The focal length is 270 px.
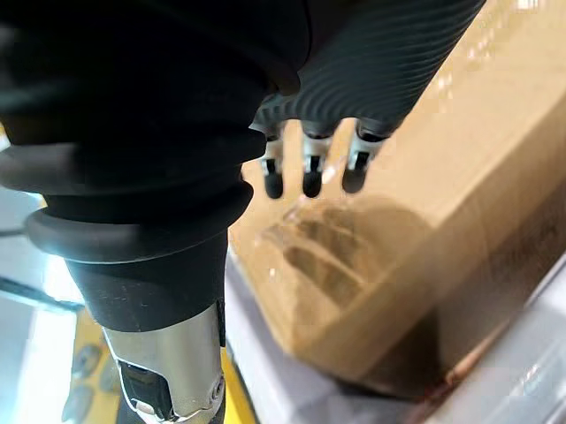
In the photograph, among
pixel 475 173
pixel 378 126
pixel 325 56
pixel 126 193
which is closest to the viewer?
pixel 126 193

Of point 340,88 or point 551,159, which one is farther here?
point 551,159

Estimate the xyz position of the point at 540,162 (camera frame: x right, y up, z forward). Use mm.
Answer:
(165, 39, 166)

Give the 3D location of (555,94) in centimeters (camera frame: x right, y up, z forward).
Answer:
(16.0, 7.4, 15.0)

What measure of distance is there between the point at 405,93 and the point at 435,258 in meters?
0.122

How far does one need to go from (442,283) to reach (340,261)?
0.076 m

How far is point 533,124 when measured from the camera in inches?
5.99

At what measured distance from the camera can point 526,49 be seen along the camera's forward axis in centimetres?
16.7

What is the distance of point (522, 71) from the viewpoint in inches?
6.47

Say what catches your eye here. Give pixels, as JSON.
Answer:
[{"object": "cardboard box", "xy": [460, 177]}]

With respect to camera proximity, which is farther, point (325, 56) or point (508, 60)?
point (508, 60)

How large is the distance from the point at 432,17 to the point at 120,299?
0.327ft

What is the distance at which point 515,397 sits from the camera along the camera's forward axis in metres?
0.137

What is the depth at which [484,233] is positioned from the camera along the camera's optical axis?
7.13 inches

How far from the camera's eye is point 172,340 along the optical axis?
0.069m

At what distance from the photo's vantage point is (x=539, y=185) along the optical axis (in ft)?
0.582

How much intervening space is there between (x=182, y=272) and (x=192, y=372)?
0.106 feet

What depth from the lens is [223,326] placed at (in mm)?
82
